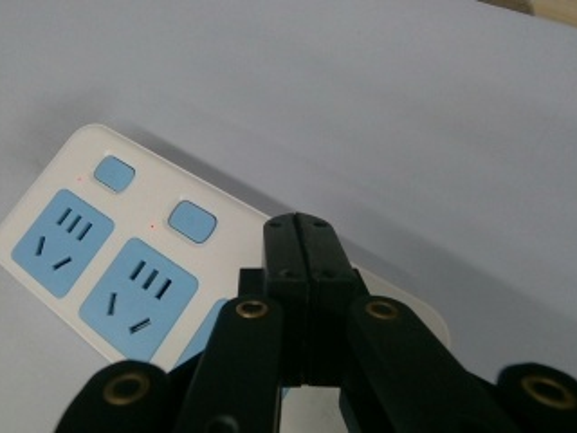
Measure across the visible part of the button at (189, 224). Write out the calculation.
Actual size ≈ 1.2 cm
Edges: (184, 235), (200, 207)
Size in pixels = √((200 - 184)² + (235 - 207)²) = 32 px
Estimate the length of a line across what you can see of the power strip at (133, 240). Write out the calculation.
Actual size ≈ 6.8 cm
Edges: (72, 327), (183, 171)
Size in pixels = √((183 - 72)² + (327 - 171)²) = 191 px
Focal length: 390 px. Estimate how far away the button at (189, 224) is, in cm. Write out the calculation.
Distance = focal length × actual size / size in pixels = 390 × 1.2 / 32 = 14.6 cm
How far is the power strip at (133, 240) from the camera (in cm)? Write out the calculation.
Distance = focal length × actual size / size in pixels = 390 × 6.8 / 191 = 13.9 cm
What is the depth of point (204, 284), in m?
0.132
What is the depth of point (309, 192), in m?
0.166
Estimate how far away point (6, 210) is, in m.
0.200
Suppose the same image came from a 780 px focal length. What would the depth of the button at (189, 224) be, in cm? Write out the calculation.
Distance = focal length × actual size / size in pixels = 780 × 1.2 / 32 = 29.2 cm
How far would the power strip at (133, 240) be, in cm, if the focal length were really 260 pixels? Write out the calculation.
Distance = focal length × actual size / size in pixels = 260 × 6.8 / 191 = 9.3 cm
